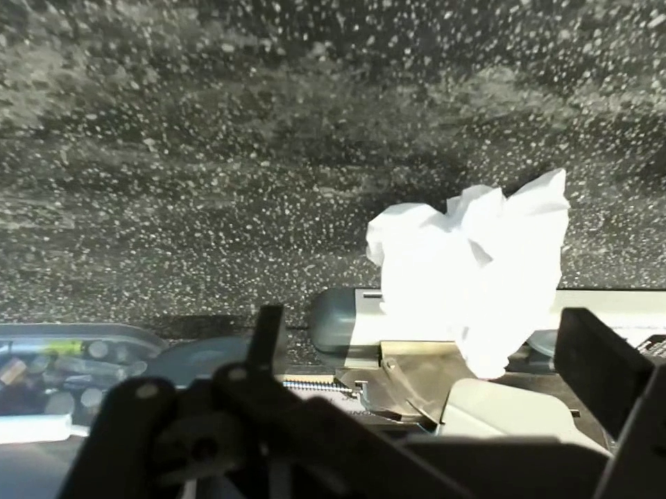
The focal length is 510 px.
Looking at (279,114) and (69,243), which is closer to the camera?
(279,114)

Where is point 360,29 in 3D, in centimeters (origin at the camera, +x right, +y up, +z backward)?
(0.9, 7.6, -17.6)

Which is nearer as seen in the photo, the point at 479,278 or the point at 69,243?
the point at 479,278

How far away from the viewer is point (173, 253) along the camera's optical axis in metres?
0.28

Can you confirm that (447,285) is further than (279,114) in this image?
Yes

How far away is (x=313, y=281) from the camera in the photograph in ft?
0.99

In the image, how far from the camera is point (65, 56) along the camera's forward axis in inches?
7.04

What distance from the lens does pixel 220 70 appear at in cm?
18.7

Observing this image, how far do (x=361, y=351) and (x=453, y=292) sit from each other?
10.5cm

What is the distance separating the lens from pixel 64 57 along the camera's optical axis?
0.18 m

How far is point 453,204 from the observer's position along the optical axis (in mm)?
237

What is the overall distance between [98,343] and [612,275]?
1.062 feet

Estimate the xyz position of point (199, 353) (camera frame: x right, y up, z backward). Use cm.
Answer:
(-7.9, -6.2, -30.0)

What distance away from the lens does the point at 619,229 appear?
0.27 m

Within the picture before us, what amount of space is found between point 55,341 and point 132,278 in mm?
82

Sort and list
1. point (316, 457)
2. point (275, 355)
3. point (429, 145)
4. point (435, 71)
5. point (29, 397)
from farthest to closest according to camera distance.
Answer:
point (29, 397), point (429, 145), point (435, 71), point (275, 355), point (316, 457)

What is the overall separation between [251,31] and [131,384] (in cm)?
12.5

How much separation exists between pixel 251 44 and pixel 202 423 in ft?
0.43

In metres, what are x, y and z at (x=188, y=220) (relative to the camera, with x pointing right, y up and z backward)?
(-0.072, 0.015, -0.253)

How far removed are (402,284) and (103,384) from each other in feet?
0.65

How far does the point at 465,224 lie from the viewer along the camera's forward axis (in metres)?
0.22

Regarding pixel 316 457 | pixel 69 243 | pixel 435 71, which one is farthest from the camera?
pixel 69 243

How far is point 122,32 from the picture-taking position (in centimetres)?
17.3
